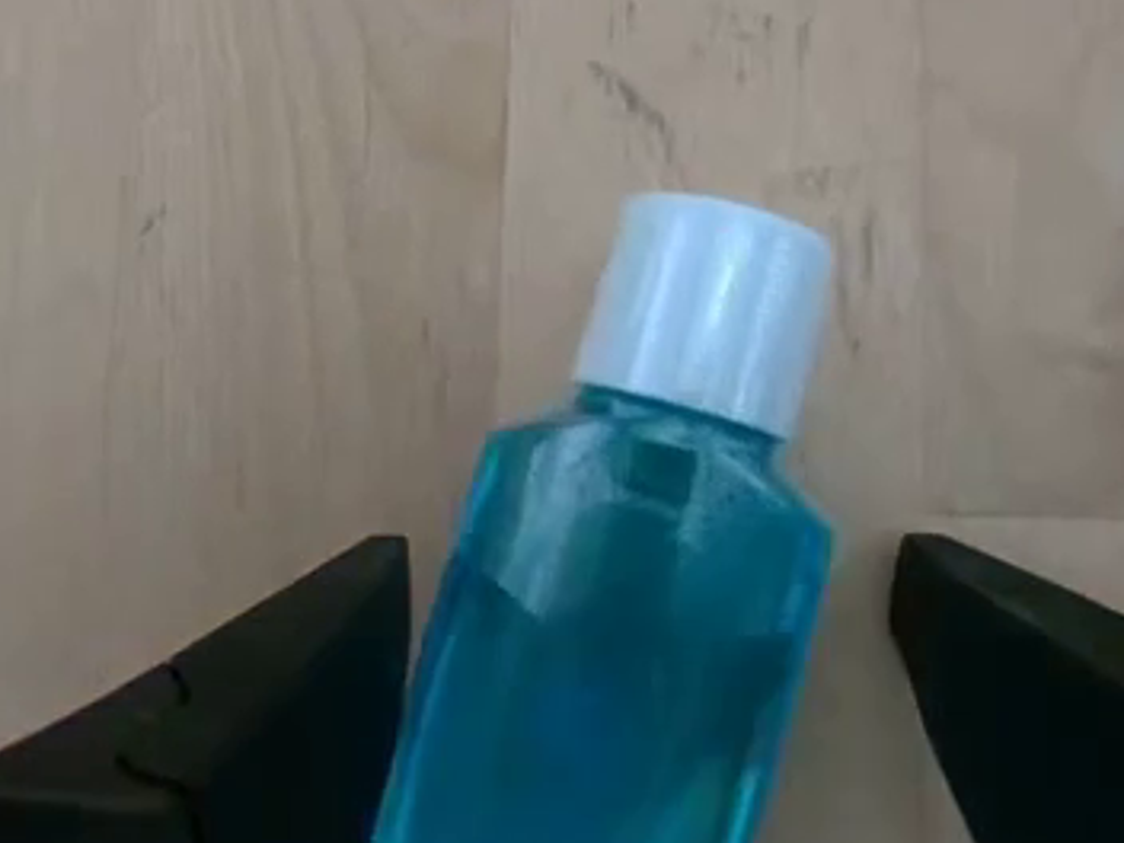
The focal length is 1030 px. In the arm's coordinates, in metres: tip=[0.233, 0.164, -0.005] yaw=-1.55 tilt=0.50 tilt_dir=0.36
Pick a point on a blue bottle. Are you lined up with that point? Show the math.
Blue bottle: at (598, 681)
Going straight down, the gripper lands at: (653, 571)
Error right in the image ≈ -0.004 m
Error up in the image ≈ -0.008 m
Image right, in the arm's axes = (cos(yaw), sin(yaw)) = (cos(-1.55), sin(-1.55)) = (0.021, -1.000)
Image up, in the arm's axes = (-sin(yaw), cos(yaw)) = (1.000, 0.021)
Move = error right × image right + error up × image up = -0.004 × (0.021, -1.000) + (-0.008) × (1.000, 0.021) = (-0.008, 0.004) m
Target = tip + move = (0.233, 0.164) + (-0.008, 0.004) = (0.225, 0.168) m
Length of the move = √((-0.008)² + 0.004²) = 0.009 m
Lined up (within 0.02 m)? 0.009 < 0.02, so yes
